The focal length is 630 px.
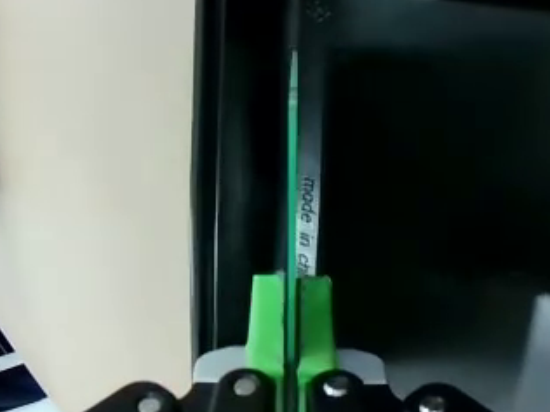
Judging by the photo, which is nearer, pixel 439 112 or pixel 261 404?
pixel 261 404

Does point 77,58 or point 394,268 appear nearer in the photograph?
point 394,268

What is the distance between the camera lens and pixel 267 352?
0.399 ft

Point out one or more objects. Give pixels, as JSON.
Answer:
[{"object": "board", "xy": [296, 155]}]

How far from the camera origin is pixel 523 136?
14.5 centimetres

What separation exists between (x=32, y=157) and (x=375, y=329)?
0.31 m

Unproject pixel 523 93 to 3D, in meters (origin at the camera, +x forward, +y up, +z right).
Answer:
(0.142, 0.027, 0.060)

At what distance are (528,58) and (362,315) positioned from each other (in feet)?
0.33

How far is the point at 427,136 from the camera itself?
16.6 cm

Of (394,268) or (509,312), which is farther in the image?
(394,268)

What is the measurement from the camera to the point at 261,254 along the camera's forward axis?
0.22 metres

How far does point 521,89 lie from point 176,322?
0.21 m

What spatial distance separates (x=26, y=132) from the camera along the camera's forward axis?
0.41m

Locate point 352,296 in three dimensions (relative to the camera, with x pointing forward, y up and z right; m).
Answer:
(0.202, -0.030, 0.025)

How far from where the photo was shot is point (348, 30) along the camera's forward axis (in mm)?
178

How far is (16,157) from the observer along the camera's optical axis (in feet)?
1.47

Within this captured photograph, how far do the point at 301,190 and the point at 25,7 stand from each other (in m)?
0.27

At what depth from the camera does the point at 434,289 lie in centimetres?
17.7
